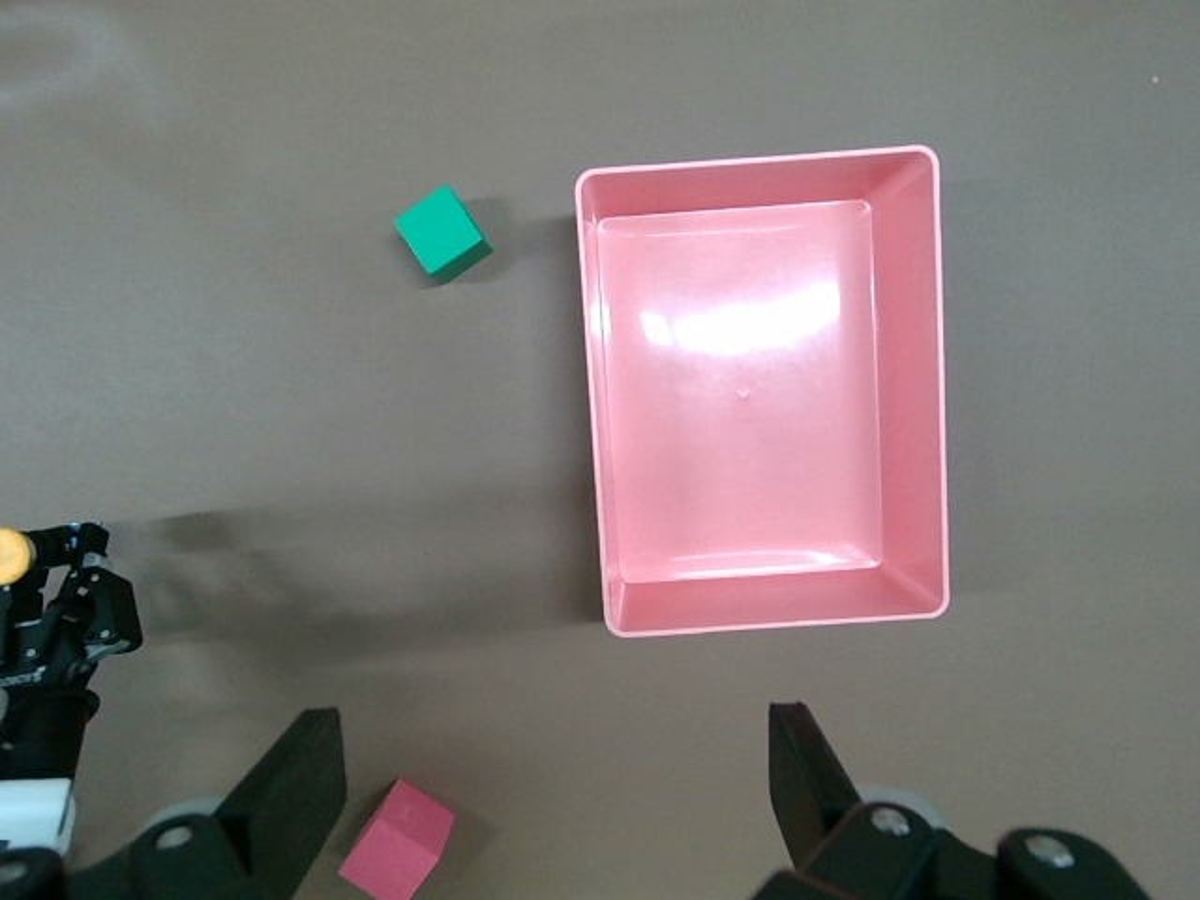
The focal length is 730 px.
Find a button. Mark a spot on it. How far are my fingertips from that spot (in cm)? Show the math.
Where the fingertips would meet: pixel (556, 717), depth ≈ 16.4 cm
Button: pixel (10, 555), depth ≈ 43.4 cm
Ahead = object depth - fingertip depth = 43.4 - 16.4 = 27.0 cm
Right of the fingertips ≈ -34.8 cm
Down from the fingertips ≈ 0.3 cm
Total distance = √(ahead² + right² + down²) = √(27.0² + (-34.8)² + 0.3²) = 44.0 cm
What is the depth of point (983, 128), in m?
0.56
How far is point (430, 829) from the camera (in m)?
0.59
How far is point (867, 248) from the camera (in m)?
0.57
